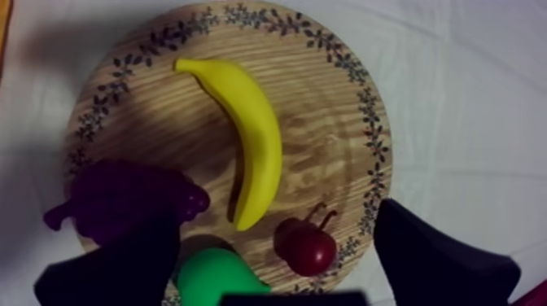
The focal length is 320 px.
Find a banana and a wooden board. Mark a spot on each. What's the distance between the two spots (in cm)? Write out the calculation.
Banana: at (226, 80), depth ≈ 24.2 cm
Wooden board: at (146, 120), depth ≈ 25.2 cm
Difference across the image ≈ 7.7 cm
Depth difference = 25.2 - 24.2 = 1.0 cm
Straight-line distance = √(difference across the image² + depth difference²) = √(7.7² + 1.0²) = 7.8 cm
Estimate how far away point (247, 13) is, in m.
0.257
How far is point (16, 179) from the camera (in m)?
0.219
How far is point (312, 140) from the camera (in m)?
0.306
